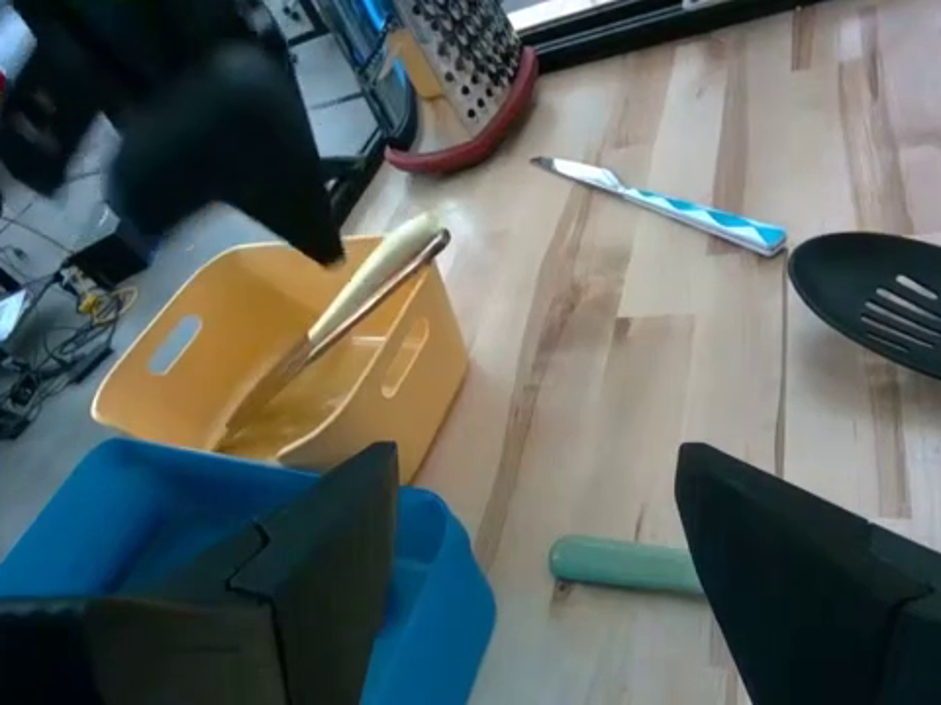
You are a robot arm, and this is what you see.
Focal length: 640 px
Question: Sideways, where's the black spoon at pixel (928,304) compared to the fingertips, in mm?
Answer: Right 181 mm.

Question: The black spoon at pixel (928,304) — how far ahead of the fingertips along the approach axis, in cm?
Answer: 16.6 cm.

